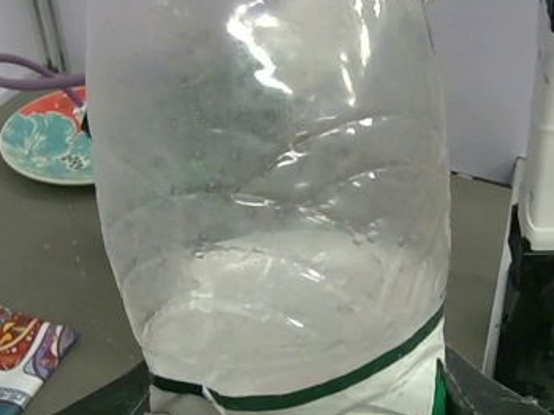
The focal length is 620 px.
The horizontal offset in the image from the tool tip to the large bottle located at column 265, row 92 is six millimetres to the left.
